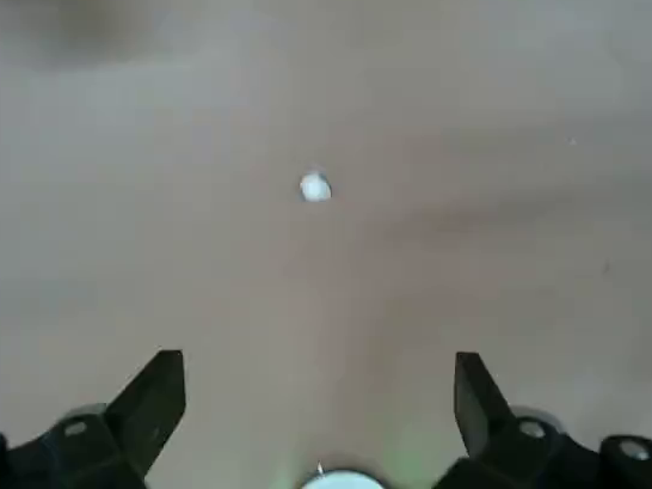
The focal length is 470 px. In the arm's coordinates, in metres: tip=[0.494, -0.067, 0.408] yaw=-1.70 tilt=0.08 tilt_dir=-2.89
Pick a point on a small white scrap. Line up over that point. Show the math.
Small white scrap: pixel (314, 184)
Going straight down, the gripper lands at: (335, 181)
Error right in the picture ≈ -0.025 m
Error up in the picture ≈ -0.003 m
Picture right, in the arm's axes = (cos(yaw), sin(yaw)) = (cos(-1.70), sin(-1.70)) = (-0.129, -0.992)
Picture up, in the arm's axes = (-sin(yaw), cos(yaw)) = (0.992, -0.129)
Move = error right × picture right + error up × picture up = -0.025 × (-0.129, -0.992) + (-0.003) × (0.992, -0.129) = (0.000, 0.025) m
Target = tip + move = (0.494, -0.067) + (0.000, 0.025) = (0.494, -0.042) m
Length of the move = √(0.000² + 0.025²) = 0.025 m
Lined up before the move (within 0.02 m)? 0.025 ≥ 0.02, so no
